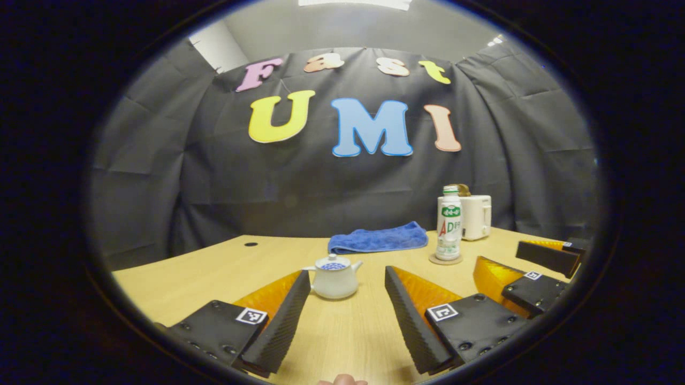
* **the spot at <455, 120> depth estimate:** 0.721 meters
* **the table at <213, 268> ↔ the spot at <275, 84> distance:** 1.003 meters
